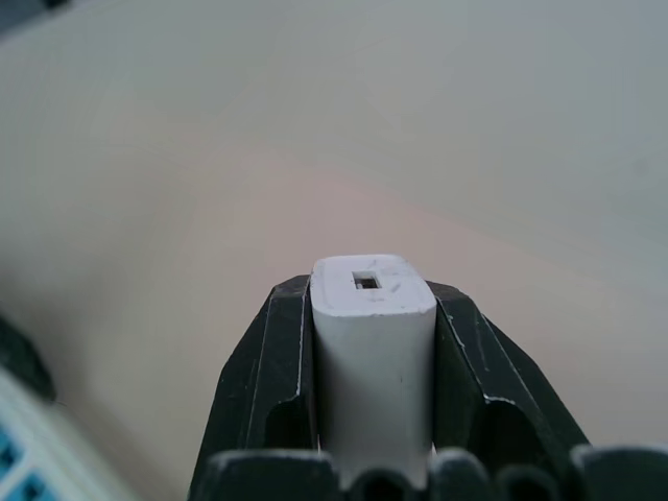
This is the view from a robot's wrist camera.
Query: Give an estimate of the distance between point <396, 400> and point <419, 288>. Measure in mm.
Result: They're about 21 mm apart.
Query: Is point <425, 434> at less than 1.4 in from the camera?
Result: no
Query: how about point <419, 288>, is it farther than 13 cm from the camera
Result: no
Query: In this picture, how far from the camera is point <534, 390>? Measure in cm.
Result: Estimated at 6.2 cm.
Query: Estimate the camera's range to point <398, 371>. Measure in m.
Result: 0.072 m, roughly.
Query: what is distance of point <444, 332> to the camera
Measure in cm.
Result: Estimated at 7.2 cm.
